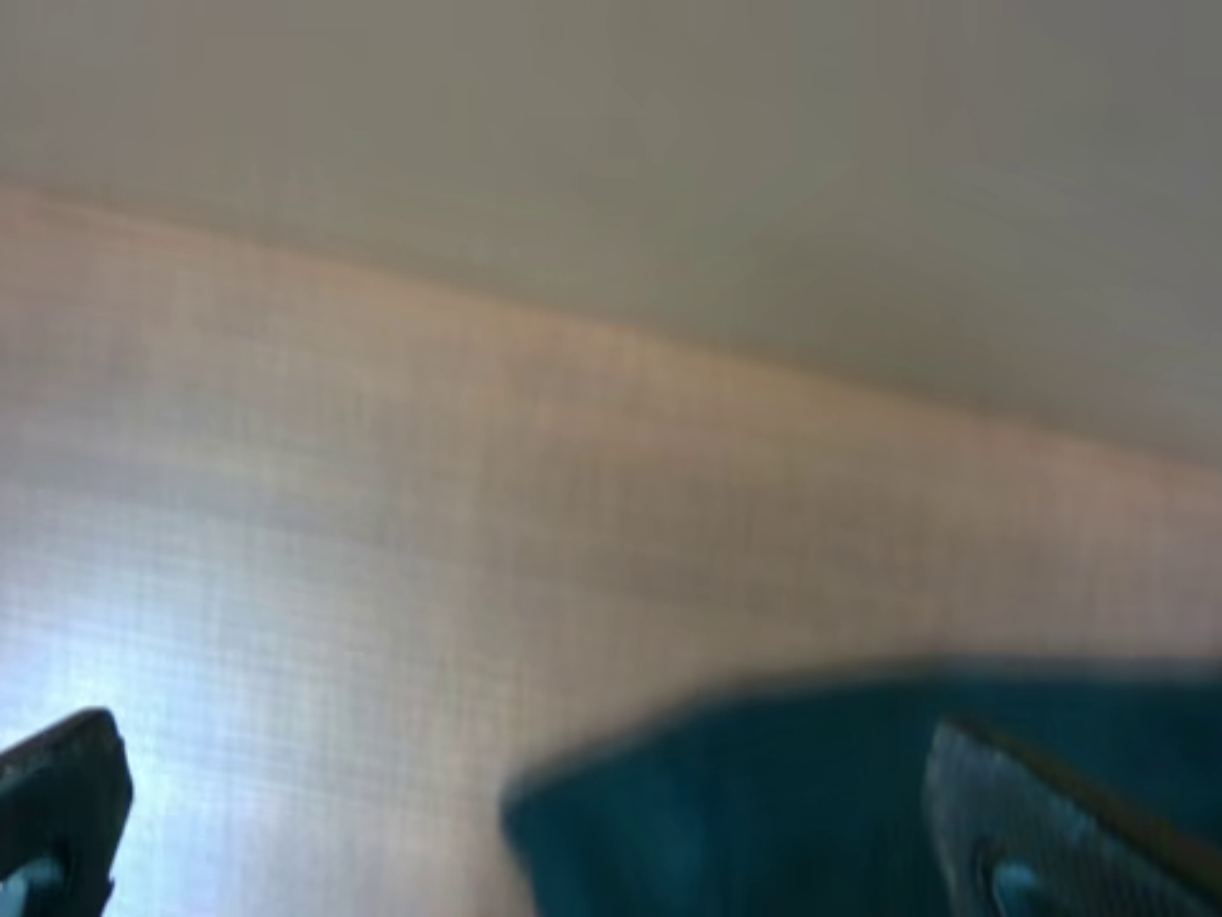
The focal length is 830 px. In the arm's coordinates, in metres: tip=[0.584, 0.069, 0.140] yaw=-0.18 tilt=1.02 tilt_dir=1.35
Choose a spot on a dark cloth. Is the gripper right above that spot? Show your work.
Dark cloth: at (744, 813)
Where the gripper would land: (488, 881)
Error right in the picture ≈ 0.073 m
Error up in the picture ≈ 0.018 m
Picture right, in the arm's axes = (cos(yaw), sin(yaw)) = (cos(-0.18), sin(-0.18)) = (0.984, -0.179)
Picture up, in the arm's axes = (-sin(yaw), cos(yaw)) = (0.179, 0.984)
Move = error right · picture right + error up · picture up = 0.073 · (0.984, -0.179) + 0.018 · (0.179, 0.984) = (0.075, 0.005) m
Target = tip + move = (0.584, 0.069) + (0.075, 0.005) = (0.659, 0.074) m
Length of the move = √(0.075² + 0.005²) = 0.075 m
Lined up (within 0.02 m)? 0.075 ≥ 0.02, so no
